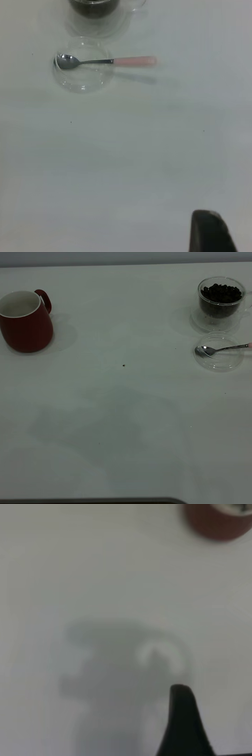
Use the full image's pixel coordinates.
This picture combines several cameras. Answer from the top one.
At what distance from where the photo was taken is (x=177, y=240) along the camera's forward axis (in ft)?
1.50

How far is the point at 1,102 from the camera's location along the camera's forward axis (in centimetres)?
54.2

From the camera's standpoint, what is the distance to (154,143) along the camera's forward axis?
1.693 ft

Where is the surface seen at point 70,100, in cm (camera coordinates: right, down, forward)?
(-7.6, -3.4, 54.5)

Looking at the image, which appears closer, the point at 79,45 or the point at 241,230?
the point at 241,230

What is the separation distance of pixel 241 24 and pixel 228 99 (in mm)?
135

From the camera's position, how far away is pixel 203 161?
1.659 feet

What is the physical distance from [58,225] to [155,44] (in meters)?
0.29

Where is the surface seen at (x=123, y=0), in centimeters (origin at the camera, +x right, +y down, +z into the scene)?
(-0.4, -19.7, 63.5)

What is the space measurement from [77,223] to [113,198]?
0.05 metres

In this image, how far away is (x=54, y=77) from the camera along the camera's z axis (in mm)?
563

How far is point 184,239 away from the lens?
0.46m

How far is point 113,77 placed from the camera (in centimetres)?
56.5

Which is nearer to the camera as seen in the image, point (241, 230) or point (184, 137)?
point (241, 230)

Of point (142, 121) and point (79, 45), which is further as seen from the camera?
point (79, 45)

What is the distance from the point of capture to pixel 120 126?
20.75 inches

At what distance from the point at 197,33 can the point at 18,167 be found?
1.055 ft
